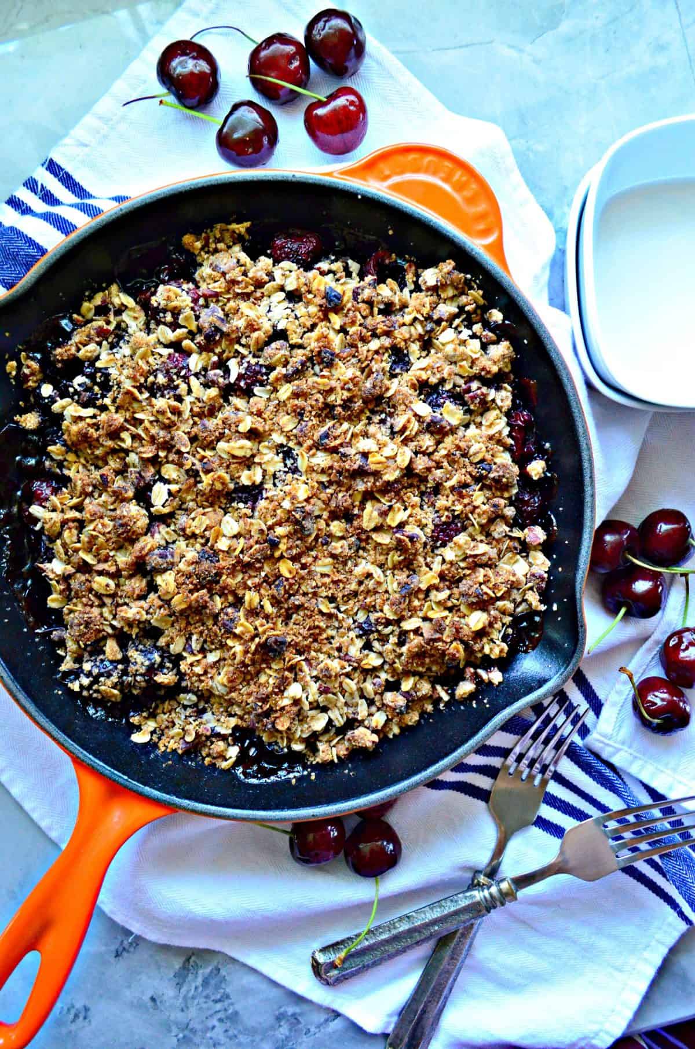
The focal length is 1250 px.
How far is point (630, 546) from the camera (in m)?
0.53
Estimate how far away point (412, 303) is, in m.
0.48
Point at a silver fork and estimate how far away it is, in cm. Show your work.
Pixel: (507, 820)
Edges: (397, 1044), (570, 701)
Size in the image = sqrt((570 - 397)^2 + (1044 - 701)^2) = 384 px
Physical size: about 15.9 cm
Distance = focal length * physical size / size in the image = 1250 * 15.9 / 384 = 51.8 cm
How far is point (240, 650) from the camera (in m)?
0.47
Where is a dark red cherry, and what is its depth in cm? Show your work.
Pixel: (280, 66)
Edges: (280, 33), (280, 104)
Size in the image = 104 - 33 = 71 px
Physical size: about 2.9 cm
Distance = focal length * physical size / size in the image = 1250 * 2.9 / 71 = 51.1 cm
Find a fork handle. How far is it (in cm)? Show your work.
Pixel: (409, 931)
Edges: (314, 972), (514, 887)
Size in the image = sqrt((514 - 314)^2 + (972 - 887)^2) = 217 px
Physical size: about 8.9 cm
Distance = focal length * physical size / size in the image = 1250 * 8.9 / 217 = 51.3 cm
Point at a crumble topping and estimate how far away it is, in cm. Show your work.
Pixel: (285, 501)
Edges: (269, 740), (298, 270)
Size in the image = sqrt((298 - 269)^2 + (740 - 270)^2) = 471 px
Physical size: about 17.9 cm
Distance = focal length * physical size / size in the image = 1250 * 17.9 / 471 = 47.5 cm
